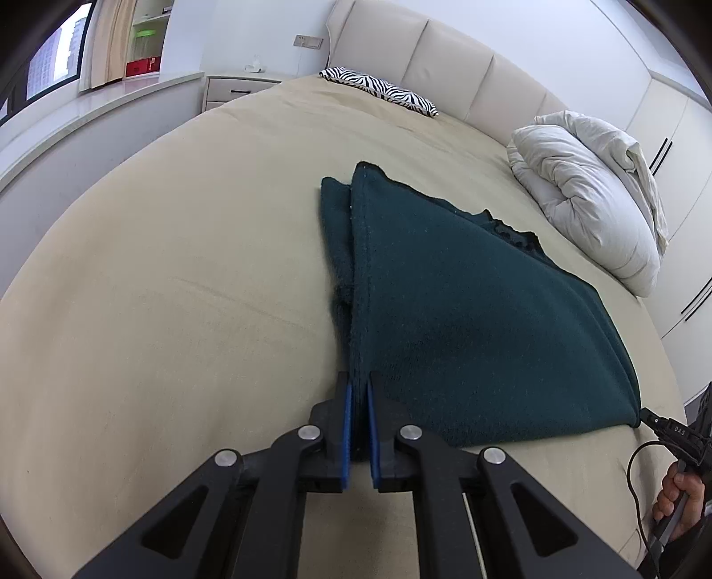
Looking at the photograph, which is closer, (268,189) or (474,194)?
(268,189)

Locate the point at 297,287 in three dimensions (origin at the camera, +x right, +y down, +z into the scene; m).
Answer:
(-0.034, -0.012, 0.157)

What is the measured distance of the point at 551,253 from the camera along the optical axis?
15.22 inches

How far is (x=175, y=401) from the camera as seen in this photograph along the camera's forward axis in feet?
0.321

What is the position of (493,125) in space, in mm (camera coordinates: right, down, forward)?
(852, -1130, 1249)

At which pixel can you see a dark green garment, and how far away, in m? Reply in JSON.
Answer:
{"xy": [467, 311], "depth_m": 0.169}

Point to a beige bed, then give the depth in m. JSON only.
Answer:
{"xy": [155, 290], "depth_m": 0.125}

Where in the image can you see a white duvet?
(592, 200)

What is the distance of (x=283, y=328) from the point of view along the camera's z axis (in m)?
0.138

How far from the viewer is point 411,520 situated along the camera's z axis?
3.82 inches

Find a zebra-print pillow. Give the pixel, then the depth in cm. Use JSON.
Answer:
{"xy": [378, 89], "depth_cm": 95.5}

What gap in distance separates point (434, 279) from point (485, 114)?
171.3cm

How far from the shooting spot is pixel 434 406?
0.418 feet

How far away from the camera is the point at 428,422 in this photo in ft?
0.398

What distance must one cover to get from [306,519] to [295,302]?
0.111 metres

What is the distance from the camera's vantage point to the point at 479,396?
139mm

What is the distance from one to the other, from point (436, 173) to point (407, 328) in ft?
1.172

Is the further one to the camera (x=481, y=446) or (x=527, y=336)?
(x=527, y=336)

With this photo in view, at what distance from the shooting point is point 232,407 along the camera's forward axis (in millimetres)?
107

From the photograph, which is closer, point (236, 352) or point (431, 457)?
point (431, 457)

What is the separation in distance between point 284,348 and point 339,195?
0.150m
